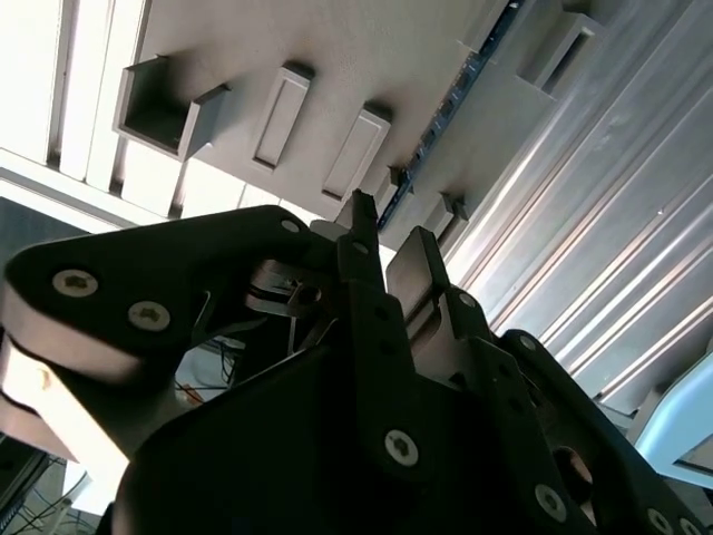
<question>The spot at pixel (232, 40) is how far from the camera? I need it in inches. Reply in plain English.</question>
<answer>Seen from the camera, the spot at pixel (232, 40) lies at a depth of 9.0 in.</answer>
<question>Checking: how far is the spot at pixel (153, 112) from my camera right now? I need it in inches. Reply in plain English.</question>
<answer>From the lens, the spot at pixel (153, 112) is about 9.5 in away.</answer>
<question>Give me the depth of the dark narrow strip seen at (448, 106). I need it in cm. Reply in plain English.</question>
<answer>The distance from the camera to the dark narrow strip seen at (448, 106) is 22.5 cm.</answer>
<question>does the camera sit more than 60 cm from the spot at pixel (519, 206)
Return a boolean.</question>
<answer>False</answer>
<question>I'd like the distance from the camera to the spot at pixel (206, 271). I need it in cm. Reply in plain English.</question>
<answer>The spot at pixel (206, 271) has a depth from the camera of 9.0 cm.</answer>
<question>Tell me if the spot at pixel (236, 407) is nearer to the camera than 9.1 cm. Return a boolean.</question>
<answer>True</answer>
